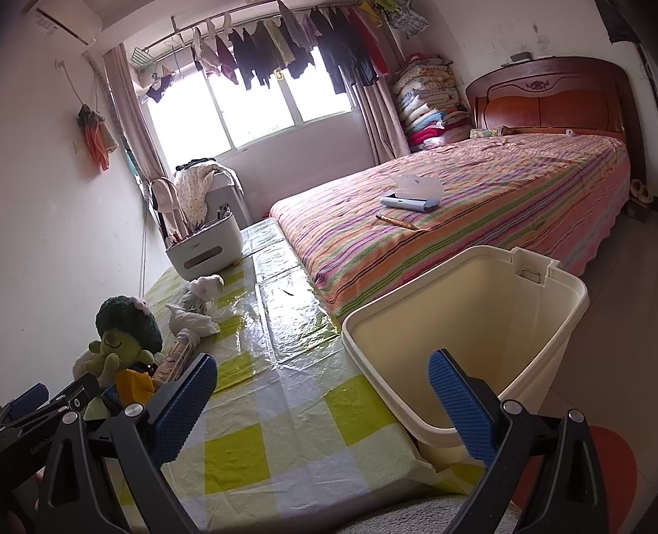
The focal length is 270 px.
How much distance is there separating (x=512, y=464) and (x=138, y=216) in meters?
1.816

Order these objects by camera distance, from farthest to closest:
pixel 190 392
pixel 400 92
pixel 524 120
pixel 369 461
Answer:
pixel 400 92, pixel 524 120, pixel 369 461, pixel 190 392

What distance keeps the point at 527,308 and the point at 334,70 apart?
9.183 feet

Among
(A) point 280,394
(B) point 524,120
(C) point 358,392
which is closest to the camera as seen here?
(C) point 358,392

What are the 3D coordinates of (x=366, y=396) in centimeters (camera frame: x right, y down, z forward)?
(2.8, 9.5, 17.6)

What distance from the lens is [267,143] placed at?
2.596 meters

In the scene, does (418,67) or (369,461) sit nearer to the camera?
(369,461)

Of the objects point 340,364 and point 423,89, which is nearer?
point 340,364

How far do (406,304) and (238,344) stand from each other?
207 mm

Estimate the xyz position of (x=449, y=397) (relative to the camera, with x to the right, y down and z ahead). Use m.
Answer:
(0.047, 0.049, 0.085)

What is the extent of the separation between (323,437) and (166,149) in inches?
120.47

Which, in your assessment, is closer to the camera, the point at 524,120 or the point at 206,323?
the point at 206,323

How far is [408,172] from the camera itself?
3.380ft

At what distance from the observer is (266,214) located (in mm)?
2774

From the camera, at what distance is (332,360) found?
22.7cm

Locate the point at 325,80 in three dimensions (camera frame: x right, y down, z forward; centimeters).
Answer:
(-2.7, -218.5, 254.2)

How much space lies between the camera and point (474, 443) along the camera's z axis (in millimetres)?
62

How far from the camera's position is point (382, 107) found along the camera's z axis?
99.75 inches

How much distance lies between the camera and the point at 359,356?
205mm

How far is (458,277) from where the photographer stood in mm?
292

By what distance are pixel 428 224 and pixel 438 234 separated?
0.098 ft

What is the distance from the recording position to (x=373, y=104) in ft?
8.314

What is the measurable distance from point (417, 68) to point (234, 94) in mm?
1946
